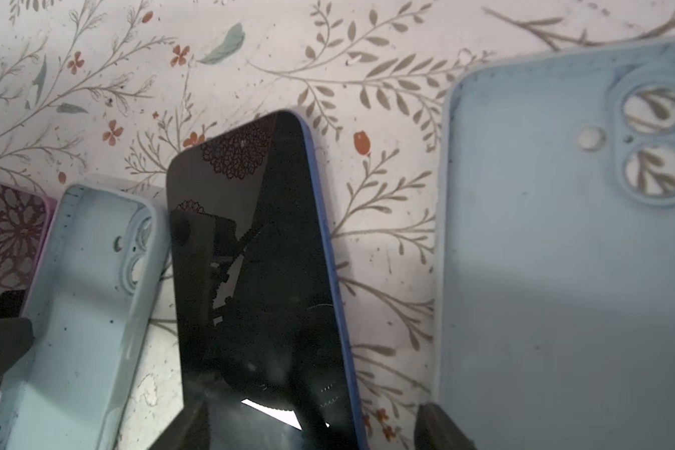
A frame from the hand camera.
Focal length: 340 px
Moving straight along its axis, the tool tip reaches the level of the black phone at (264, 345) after 3.3 centimetres.
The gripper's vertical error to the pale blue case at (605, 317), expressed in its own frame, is 2.3 centimetres up.
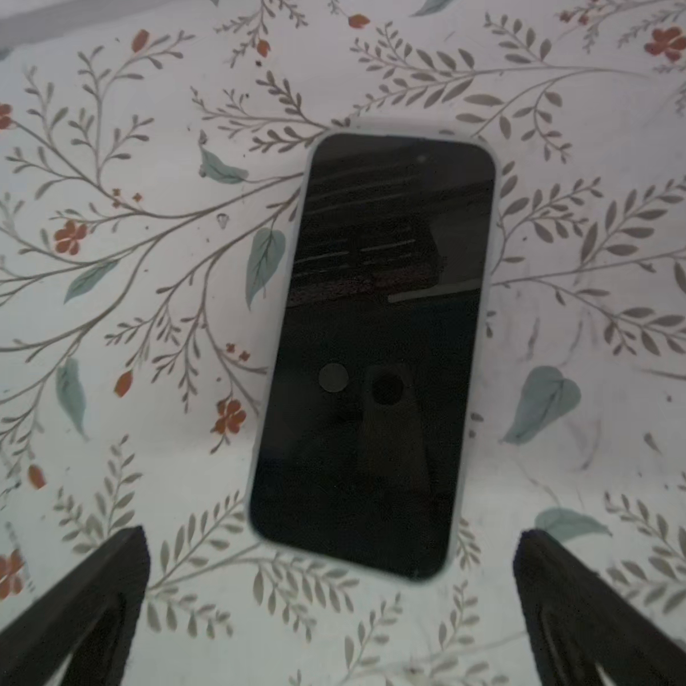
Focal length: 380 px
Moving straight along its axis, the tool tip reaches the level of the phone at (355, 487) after 3.6 centimetres.
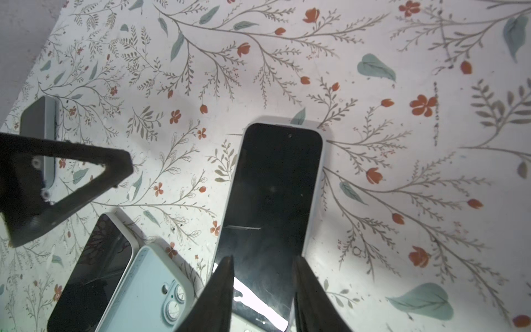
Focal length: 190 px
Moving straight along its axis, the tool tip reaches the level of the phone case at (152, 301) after 4.5 centimetres.
